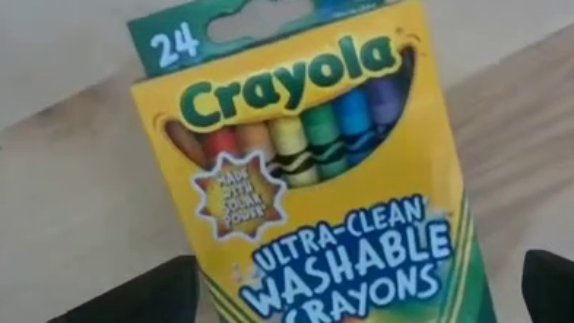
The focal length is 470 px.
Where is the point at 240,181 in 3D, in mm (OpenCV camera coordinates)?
(-11, 5, 114)

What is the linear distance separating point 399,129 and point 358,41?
2.3 cm

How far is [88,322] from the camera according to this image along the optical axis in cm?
7.2

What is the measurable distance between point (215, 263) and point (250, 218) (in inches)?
0.58

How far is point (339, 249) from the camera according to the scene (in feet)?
0.38

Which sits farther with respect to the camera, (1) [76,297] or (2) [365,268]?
(1) [76,297]

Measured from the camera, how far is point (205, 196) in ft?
0.38

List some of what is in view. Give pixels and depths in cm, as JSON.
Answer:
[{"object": "yellow-green crayon box", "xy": [313, 187], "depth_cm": 11.4}]

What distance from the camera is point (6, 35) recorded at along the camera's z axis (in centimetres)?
13.7

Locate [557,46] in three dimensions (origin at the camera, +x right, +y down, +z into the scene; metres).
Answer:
(0.086, -0.037, 0.147)

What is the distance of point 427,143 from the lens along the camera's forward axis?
11.4 cm

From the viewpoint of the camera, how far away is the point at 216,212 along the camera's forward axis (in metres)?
0.12

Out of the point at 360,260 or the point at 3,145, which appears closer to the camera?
the point at 360,260

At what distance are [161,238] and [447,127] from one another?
90 mm

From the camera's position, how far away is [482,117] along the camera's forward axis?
148mm

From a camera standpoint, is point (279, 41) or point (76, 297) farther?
point (76, 297)

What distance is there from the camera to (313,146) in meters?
0.11

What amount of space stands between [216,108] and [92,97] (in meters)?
0.05
